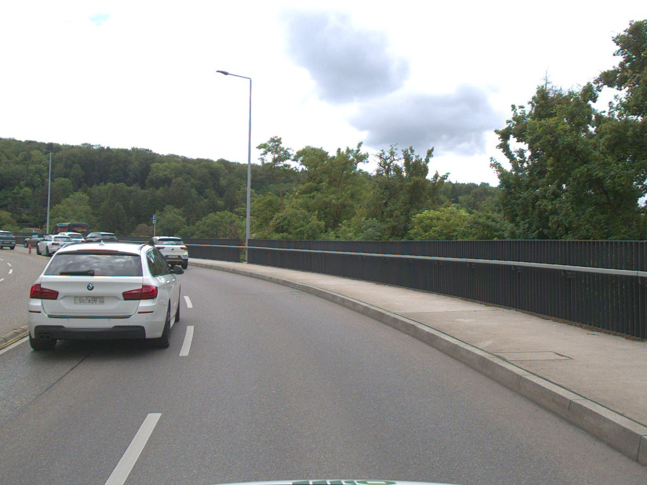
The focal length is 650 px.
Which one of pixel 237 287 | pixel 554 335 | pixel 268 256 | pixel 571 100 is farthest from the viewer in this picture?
pixel 268 256

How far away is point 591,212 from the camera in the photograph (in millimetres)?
14181

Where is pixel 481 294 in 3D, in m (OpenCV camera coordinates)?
(3.49, 1.08, 14.49)

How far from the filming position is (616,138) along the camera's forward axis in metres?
12.1

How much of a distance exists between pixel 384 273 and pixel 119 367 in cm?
1362

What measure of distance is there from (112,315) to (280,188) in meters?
40.3

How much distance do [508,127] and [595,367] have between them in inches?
499

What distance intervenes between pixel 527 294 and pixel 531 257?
26.6 inches

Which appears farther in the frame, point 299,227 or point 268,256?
point 299,227

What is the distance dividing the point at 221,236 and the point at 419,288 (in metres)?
32.6

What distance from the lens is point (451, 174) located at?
27.9 m

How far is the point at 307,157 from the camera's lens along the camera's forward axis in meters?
40.9

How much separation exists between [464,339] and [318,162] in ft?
105

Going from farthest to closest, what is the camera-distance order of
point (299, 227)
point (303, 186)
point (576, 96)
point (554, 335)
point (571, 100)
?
1. point (303, 186)
2. point (299, 227)
3. point (571, 100)
4. point (576, 96)
5. point (554, 335)

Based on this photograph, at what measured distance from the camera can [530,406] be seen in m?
6.10

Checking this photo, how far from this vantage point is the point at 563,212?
631 inches

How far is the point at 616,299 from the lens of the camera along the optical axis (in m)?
9.74

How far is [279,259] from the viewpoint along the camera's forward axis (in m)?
32.3

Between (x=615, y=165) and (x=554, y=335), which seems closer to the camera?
(x=554, y=335)

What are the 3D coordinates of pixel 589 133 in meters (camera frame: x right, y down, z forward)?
(6.06, -2.37, 15.00)

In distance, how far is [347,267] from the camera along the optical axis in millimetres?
24320

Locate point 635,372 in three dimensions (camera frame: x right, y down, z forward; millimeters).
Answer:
(3202, 1272, 6783)
